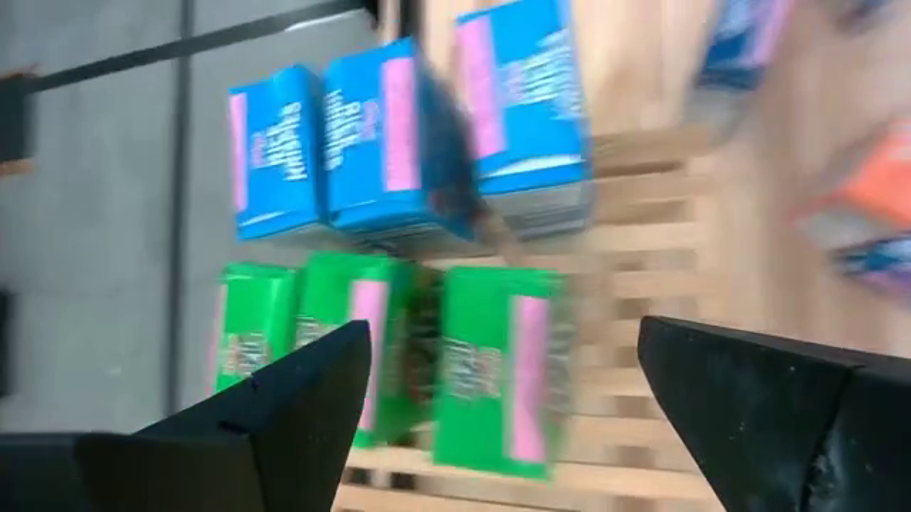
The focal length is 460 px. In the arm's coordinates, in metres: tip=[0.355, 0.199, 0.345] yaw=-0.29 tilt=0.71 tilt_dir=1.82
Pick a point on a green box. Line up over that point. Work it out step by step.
Green box: pixel (501, 407)
Going straight down, the gripper lands at: (547, 349)
Error right in the image ≈ -0.015 m
Error up in the image ≈ -0.018 m
Image right, in the arm's axes = (cos(yaw), sin(yaw)) = (cos(-0.29), sin(-0.29)) = (0.958, -0.286)
Image up, in the arm's axes = (-sin(yaw), cos(yaw)) = (0.286, 0.958)
Move = error right × image right + error up × image up = -0.015 × (0.958, -0.286) + (-0.018) × (0.286, 0.958) = (-0.020, -0.013) m
Goal = tip + move = (0.355, 0.199) + (-0.020, -0.013) = (0.335, 0.186) m
Length of the move = √((-0.020)² + (-0.013)²) = 0.024 m
Already lined up (within 0.02 m)? 0.024 ≥ 0.02, so no
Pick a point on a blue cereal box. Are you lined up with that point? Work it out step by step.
Blue cereal box: pixel (517, 43)
Going straight down, the gripper lands at: (547, 349)
Error right in the image ≈ -0.001 m
Error up in the image ≈ 0.106 m
Image right, in the arm's axes = (cos(yaw), sin(yaw)) = (cos(-0.29), sin(-0.29)) = (0.958, -0.286)
Image up, in the arm's axes = (-sin(yaw), cos(yaw)) = (0.286, 0.958)
Move = error right × image right + error up × image up = -0.001 × (0.958, -0.286) + 0.106 × (0.286, 0.958) = (0.029, 0.102) m
Goal = tip + move = (0.355, 0.199) + (0.029, 0.102) = (0.384, 0.301) m
Length of the move = √(0.029² + 0.102²) = 0.106 m
Lined up (within 0.02 m)? 0.106 ≥ 0.02, so no
